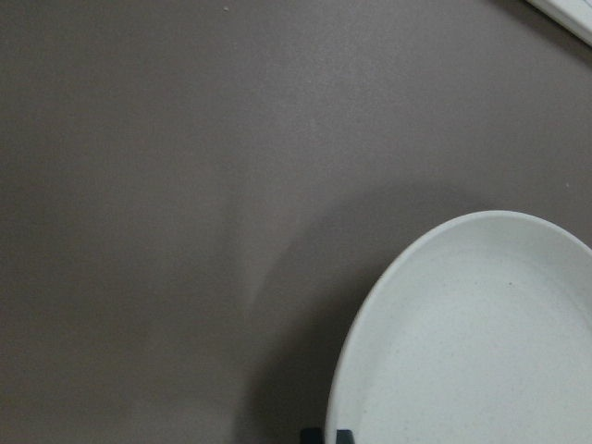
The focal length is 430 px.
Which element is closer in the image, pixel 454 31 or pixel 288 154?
pixel 288 154

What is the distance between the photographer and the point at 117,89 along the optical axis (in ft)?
0.56

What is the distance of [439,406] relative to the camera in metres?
0.20

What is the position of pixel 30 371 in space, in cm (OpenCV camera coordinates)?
(-9.1, 5.1, 14.7)

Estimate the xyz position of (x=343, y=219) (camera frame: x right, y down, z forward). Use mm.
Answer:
(22, -2, 202)

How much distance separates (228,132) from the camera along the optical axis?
0.18m

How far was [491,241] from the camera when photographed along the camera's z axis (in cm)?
20.4

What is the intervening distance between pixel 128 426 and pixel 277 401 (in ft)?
0.19

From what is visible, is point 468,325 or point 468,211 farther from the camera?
point 468,211

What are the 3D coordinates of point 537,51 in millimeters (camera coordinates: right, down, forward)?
(153, -110, 271)

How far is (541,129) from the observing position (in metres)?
0.26

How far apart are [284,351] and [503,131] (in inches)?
7.04

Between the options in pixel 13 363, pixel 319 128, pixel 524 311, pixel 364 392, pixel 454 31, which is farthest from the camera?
pixel 454 31

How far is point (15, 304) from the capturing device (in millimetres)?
148

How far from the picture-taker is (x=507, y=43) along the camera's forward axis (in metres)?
0.26

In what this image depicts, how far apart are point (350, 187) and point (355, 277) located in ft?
0.14

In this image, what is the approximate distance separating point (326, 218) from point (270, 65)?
0.07m

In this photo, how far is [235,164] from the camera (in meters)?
0.18

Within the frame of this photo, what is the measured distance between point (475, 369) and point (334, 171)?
0.387ft

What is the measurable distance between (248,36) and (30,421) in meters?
0.17

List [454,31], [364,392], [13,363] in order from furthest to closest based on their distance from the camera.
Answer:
[454,31]
[364,392]
[13,363]

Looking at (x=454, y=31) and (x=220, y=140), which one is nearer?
(x=220, y=140)

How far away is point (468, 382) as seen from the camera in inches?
8.09
